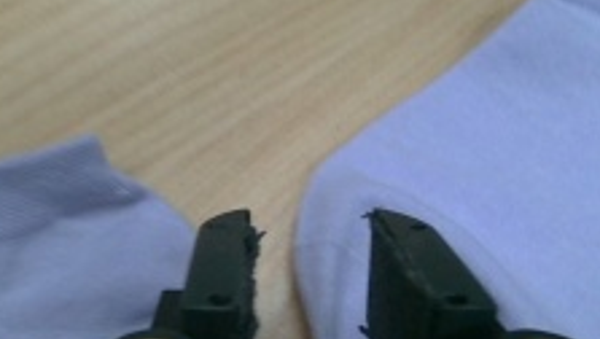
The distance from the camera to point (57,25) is 162 millimetres.
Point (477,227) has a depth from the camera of 137 millimetres.
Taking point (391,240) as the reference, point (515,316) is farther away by 35 millimetres.
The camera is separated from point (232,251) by 85 millimetres.
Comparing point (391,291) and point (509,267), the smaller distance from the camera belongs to point (391,291).
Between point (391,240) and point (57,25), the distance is 120 millimetres.
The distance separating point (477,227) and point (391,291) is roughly 59 millimetres.
